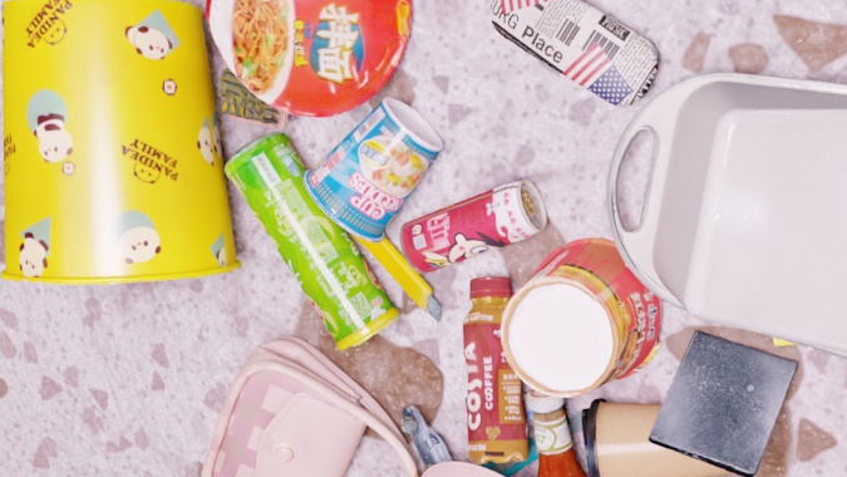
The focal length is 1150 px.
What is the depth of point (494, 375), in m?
1.060
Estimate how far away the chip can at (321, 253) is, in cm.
113.2
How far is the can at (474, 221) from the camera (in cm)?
107.6
